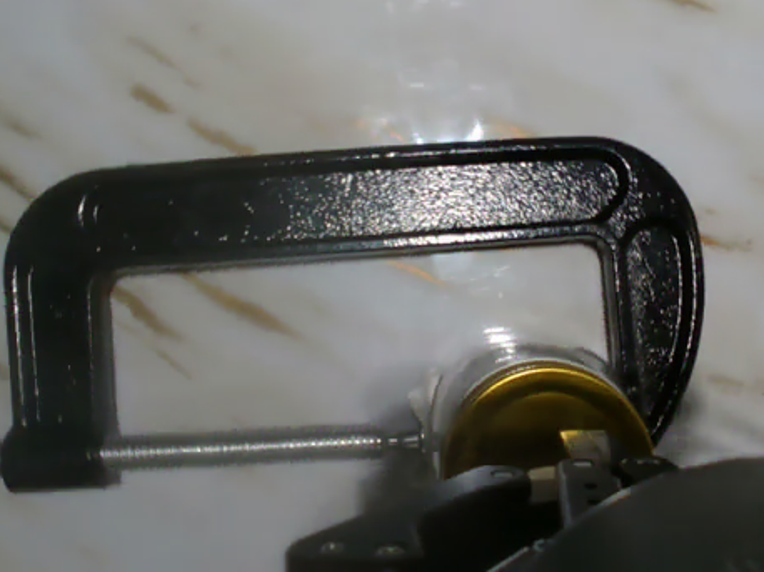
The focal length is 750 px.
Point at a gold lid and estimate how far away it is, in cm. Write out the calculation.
Location: (541, 399)
Edge pixels: (453, 424), (632, 403)
Size in the image = √((632 - 453)² + (424 - 403)²) = 180 px
Physical size ≈ 6.0 cm
Distance = focal length × physical size / size in the image = 750 × 6.0 / 180 = 25.0 cm
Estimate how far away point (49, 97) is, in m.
0.331
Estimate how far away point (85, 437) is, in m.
0.312
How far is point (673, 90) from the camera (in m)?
0.346
